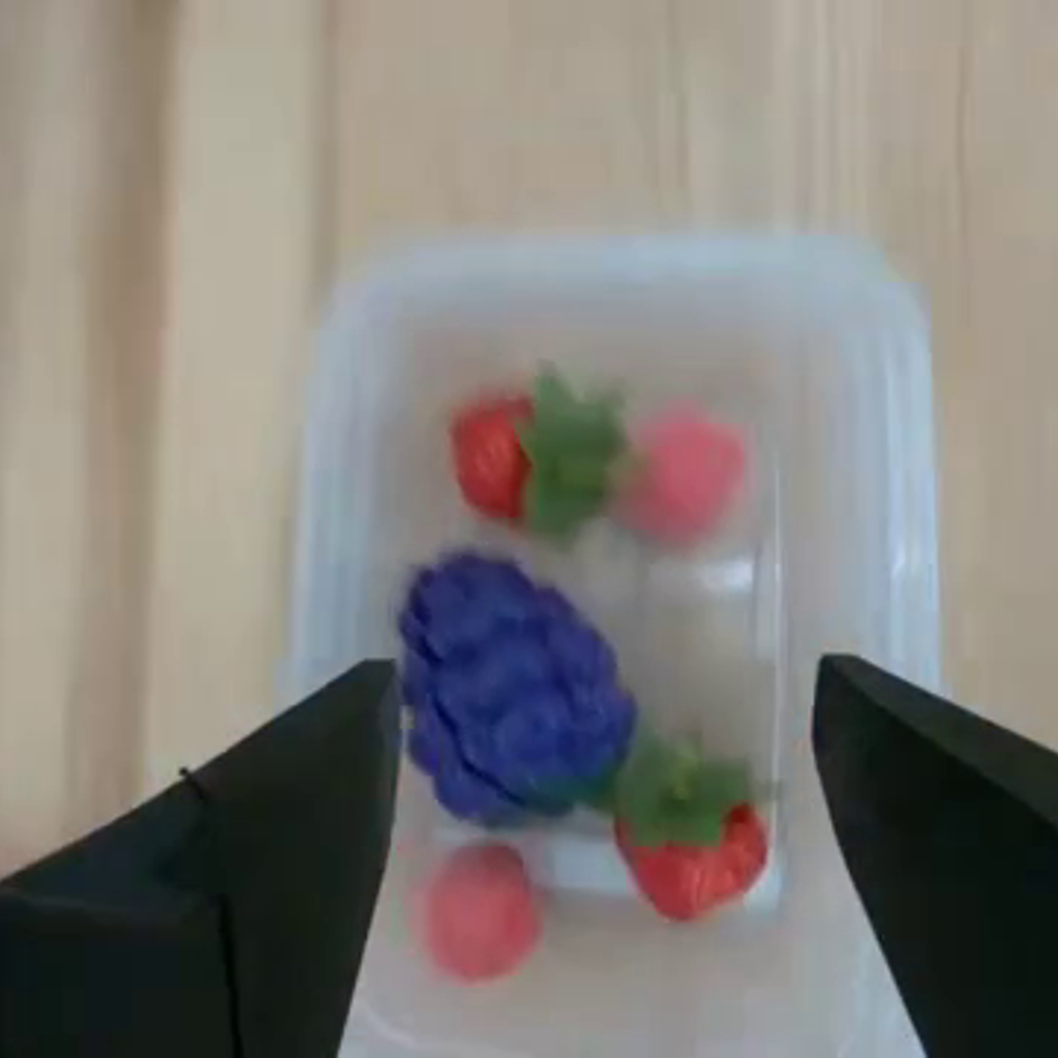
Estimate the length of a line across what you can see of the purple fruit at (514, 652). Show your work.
True size ≈ 5.5 cm
Edges: (503, 558), (534, 817)
Size in the image = √((534 - 503)² + (817 - 558)²) = 261 px
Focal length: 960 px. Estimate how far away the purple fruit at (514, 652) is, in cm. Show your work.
Distance = focal length × true size / size in the image = 960 × 5.5 / 261 = 20.2 cm
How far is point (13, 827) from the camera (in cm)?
25.3
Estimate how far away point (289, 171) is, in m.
0.26
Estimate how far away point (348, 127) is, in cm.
25.7
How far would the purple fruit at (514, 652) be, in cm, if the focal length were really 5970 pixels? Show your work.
Distance = focal length × true size / size in the image = 5970 × 5.5 / 261 = 125.8 cm
